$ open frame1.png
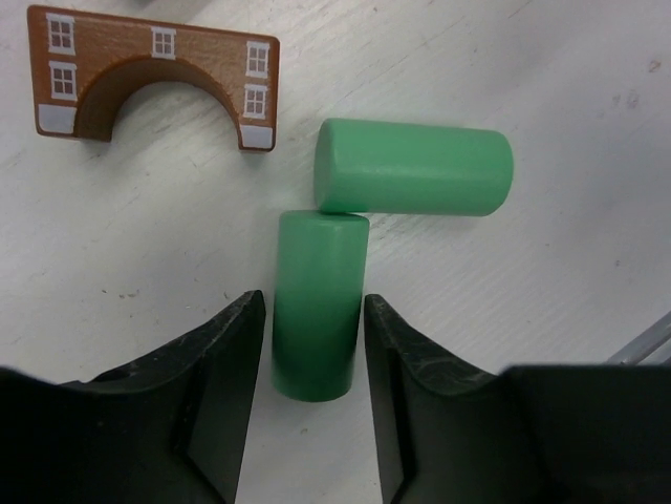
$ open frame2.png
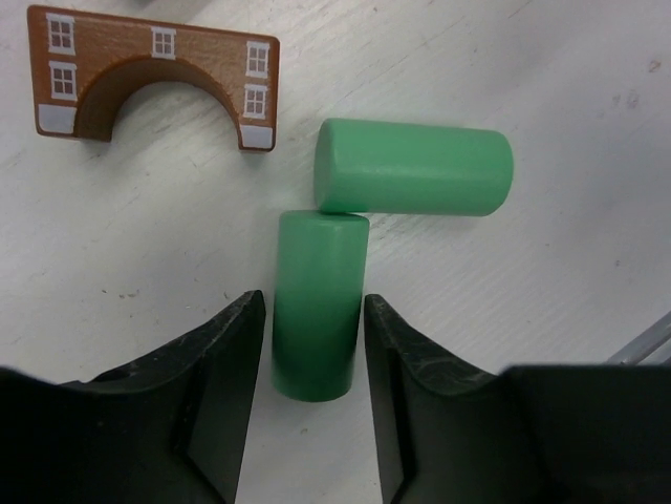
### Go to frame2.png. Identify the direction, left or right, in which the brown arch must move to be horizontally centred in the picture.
Right

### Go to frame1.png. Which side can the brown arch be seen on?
Left

